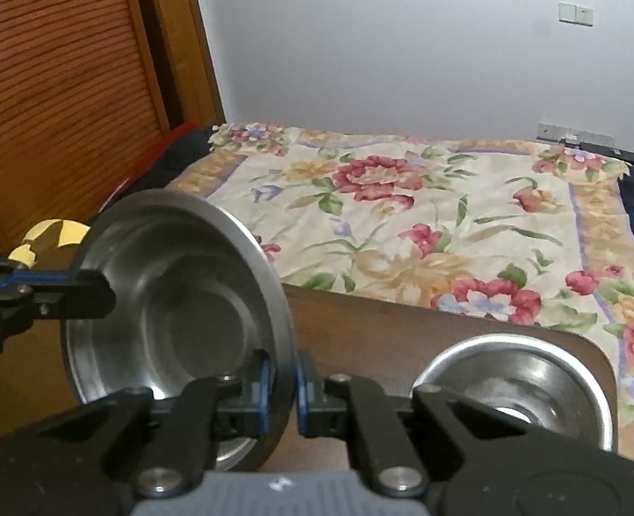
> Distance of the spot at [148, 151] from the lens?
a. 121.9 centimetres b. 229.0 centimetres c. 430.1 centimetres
a
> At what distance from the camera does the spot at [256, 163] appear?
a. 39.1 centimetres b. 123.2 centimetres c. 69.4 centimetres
b
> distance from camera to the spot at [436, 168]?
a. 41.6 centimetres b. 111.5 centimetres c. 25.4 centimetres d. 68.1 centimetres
b
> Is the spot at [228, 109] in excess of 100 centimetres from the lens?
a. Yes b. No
a
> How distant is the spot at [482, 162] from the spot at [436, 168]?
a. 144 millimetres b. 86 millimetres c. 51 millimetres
a
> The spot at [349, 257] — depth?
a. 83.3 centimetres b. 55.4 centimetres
a
